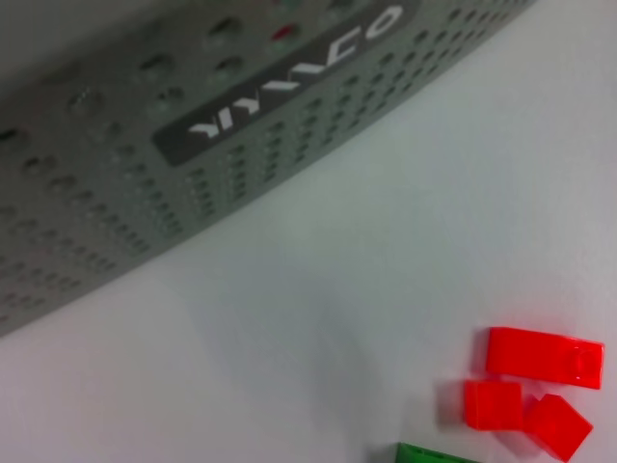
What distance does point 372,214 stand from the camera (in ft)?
0.700

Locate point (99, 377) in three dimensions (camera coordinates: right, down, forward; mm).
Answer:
(-67, 47, 195)

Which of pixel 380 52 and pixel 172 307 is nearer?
pixel 380 52

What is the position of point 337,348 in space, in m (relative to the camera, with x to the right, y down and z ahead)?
(0.012, 0.039, 0.204)

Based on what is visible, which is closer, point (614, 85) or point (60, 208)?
point (60, 208)

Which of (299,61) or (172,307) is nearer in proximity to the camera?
(299,61)

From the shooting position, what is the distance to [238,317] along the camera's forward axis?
202 millimetres

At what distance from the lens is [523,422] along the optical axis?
201 millimetres

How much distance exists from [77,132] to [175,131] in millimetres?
21

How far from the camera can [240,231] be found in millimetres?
207

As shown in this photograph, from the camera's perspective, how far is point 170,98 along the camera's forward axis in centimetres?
8.7

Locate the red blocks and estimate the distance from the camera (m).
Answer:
[540,357], 0.195 m

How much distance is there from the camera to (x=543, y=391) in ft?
0.684

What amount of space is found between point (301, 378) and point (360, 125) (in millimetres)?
87

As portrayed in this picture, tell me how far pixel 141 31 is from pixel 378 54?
74mm

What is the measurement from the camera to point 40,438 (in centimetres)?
19.0

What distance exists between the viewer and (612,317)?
8.52 inches

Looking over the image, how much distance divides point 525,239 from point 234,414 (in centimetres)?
12.2
